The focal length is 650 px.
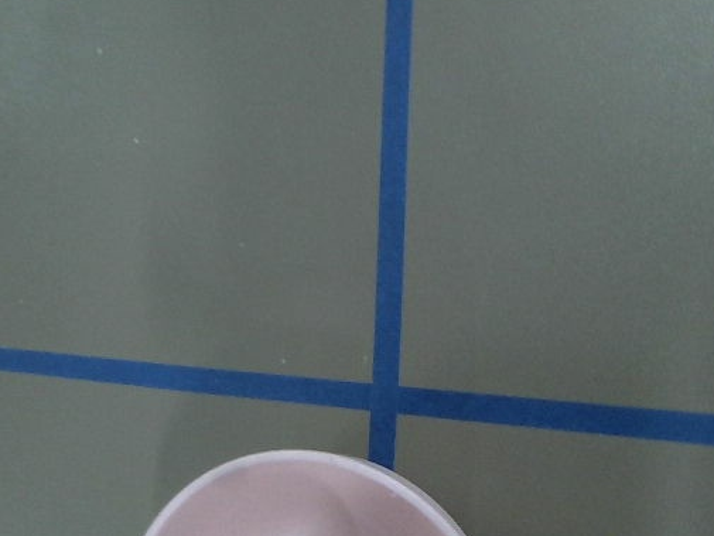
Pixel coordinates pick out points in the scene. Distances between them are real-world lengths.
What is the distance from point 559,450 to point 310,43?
7.63 inches

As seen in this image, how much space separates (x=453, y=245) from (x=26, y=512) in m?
0.23

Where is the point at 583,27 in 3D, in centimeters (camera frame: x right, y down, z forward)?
(8.6, -9.2, 25.3)

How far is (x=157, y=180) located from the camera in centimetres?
29.6

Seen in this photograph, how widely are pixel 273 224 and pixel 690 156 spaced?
162mm

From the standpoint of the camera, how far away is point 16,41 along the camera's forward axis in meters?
0.32

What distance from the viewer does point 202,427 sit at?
0.28 meters

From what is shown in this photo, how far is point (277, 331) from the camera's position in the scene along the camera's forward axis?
273 mm

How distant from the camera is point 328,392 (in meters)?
0.26

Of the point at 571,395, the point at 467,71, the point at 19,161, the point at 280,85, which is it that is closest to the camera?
the point at 571,395

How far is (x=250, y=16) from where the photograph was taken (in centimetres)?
29.2

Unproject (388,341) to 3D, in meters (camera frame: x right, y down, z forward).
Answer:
(0.012, 0.029, 0.260)

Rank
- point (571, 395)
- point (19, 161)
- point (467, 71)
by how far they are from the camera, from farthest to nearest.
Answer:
1. point (19, 161)
2. point (467, 71)
3. point (571, 395)

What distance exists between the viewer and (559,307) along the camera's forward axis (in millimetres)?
243

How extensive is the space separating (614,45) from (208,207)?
0.577 ft

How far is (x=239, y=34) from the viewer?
0.959 feet

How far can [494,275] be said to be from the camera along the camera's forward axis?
0.25 meters

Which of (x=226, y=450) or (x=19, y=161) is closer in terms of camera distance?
(x=226, y=450)

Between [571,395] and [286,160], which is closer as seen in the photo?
[571,395]

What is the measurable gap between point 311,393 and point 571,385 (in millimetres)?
101

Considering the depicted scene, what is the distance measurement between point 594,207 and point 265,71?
0.489ft

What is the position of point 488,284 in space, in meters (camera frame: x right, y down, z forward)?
(0.051, 0.007, 0.251)
